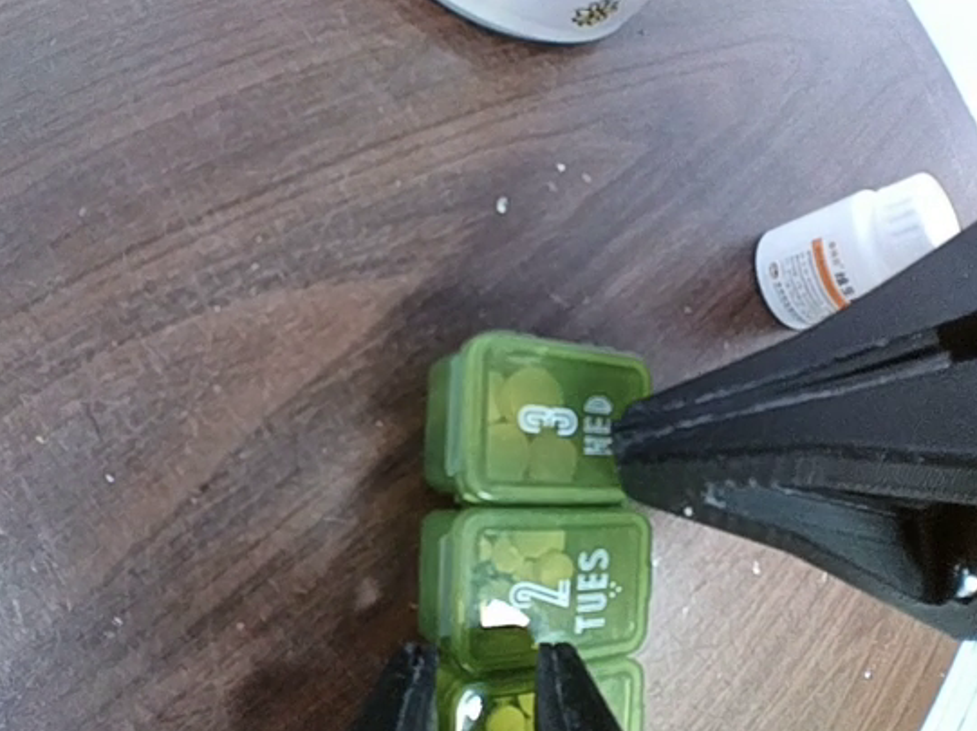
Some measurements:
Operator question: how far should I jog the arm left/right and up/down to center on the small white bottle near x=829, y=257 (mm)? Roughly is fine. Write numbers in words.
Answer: right ninety-four millimetres; up fifty-two millimetres
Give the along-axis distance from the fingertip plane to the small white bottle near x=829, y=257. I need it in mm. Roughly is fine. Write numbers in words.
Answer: eighty-two millimetres
